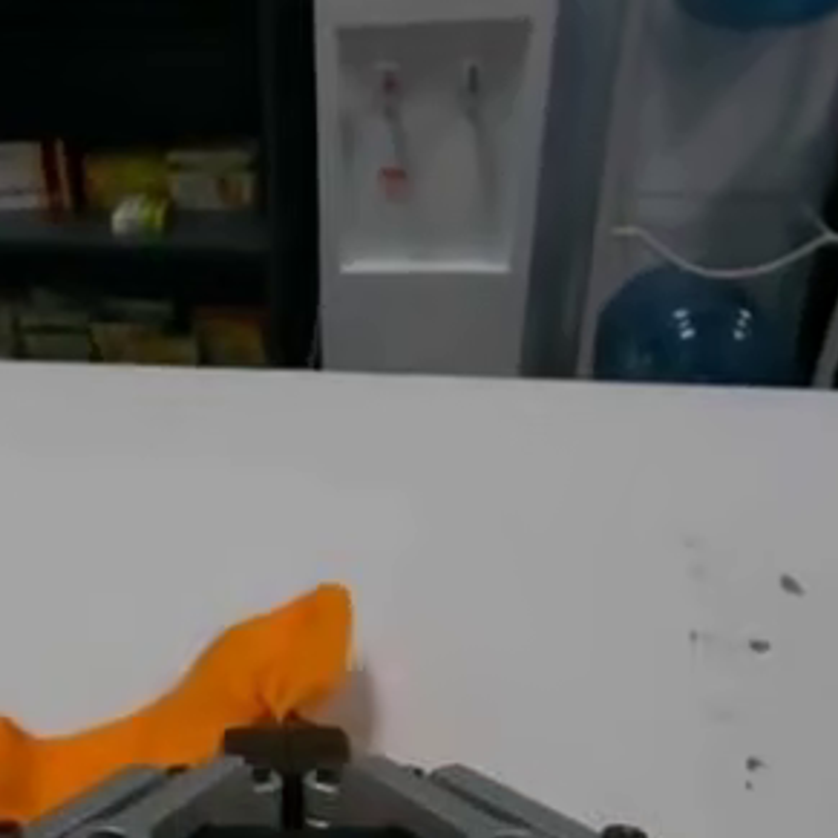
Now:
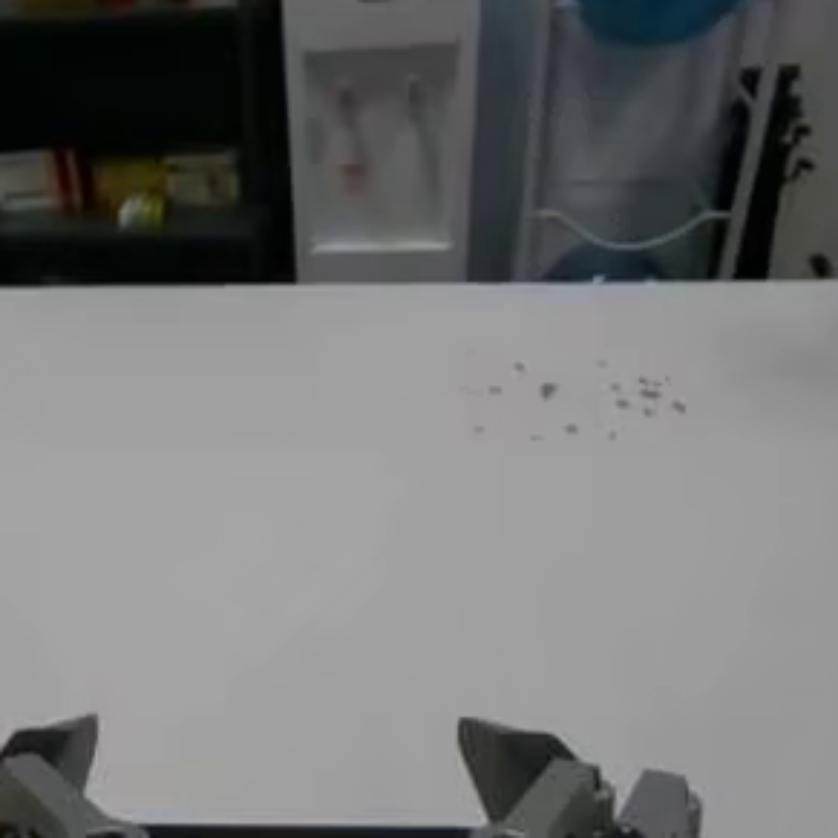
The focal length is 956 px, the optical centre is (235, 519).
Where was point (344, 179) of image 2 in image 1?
[382, 186]
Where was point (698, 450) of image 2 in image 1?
out of view
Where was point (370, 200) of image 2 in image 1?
[412, 211]
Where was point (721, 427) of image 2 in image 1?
out of view
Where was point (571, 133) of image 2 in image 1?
[652, 135]
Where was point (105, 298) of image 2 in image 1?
[30, 390]
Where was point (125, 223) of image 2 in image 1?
[120, 229]
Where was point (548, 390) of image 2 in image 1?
out of view
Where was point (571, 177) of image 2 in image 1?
[649, 186]
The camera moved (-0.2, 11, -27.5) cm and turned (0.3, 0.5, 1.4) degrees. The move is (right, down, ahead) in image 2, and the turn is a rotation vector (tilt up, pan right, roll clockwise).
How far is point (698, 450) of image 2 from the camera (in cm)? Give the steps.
In image 1: out of view, so can't triangulate
Depth ≈ 47.8 cm
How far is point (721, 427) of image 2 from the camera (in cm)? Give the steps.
In image 1: out of view, so can't triangulate
Depth ≈ 49.3 cm
